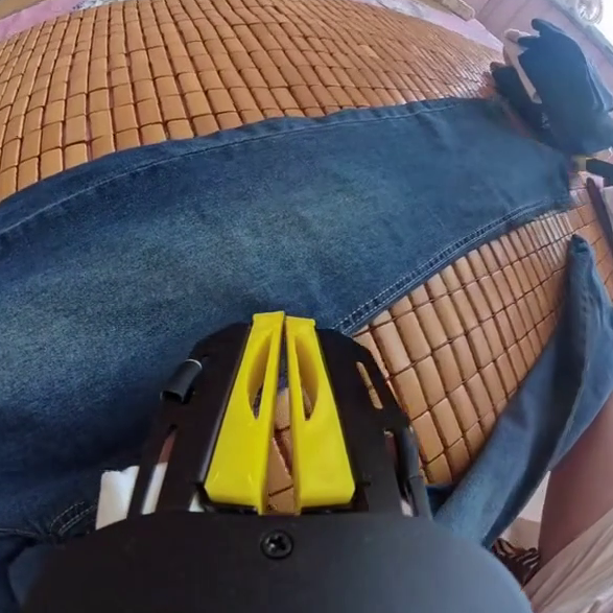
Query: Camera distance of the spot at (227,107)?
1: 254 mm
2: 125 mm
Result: 1
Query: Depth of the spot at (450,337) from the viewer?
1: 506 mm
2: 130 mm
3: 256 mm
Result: 3
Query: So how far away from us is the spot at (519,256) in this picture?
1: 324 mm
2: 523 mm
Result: 1
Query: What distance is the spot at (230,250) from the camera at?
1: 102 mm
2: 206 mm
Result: 2
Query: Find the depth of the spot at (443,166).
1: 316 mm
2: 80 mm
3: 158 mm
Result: 1
